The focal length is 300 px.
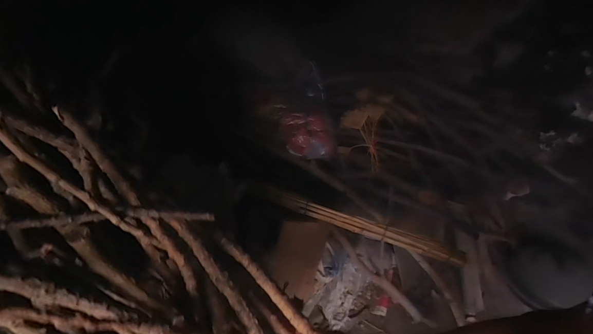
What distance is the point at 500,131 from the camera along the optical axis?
1.324 metres

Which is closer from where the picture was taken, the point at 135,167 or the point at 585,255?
the point at 135,167

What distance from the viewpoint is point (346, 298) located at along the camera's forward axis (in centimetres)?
133.3

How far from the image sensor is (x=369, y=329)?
141.3 cm

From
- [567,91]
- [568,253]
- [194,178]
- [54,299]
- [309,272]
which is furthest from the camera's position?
[568,253]

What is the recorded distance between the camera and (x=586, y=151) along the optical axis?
4.195 ft

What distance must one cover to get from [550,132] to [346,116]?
1.035 meters

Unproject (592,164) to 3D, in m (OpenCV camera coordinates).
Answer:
(1.234, -0.012, 1.249)

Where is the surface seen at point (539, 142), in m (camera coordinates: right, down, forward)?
(1.117, -0.112, 1.380)

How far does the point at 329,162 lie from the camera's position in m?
1.076

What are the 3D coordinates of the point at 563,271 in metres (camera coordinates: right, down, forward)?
(1.143, 0.445, 1.282)

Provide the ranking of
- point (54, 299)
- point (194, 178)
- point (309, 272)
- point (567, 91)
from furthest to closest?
point (567, 91) → point (309, 272) → point (194, 178) → point (54, 299)

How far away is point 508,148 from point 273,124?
3.610 ft

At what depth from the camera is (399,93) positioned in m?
1.048

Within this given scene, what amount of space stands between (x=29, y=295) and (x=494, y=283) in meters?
1.906

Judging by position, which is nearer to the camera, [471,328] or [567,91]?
[471,328]

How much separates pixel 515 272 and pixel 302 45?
1347 mm

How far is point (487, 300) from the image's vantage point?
1536 mm

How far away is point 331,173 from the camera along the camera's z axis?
1079 millimetres

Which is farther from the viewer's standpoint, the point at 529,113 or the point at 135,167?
the point at 529,113

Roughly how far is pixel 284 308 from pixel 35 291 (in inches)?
9.28

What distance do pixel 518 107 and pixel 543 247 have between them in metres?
0.718

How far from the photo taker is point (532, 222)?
1.576 metres
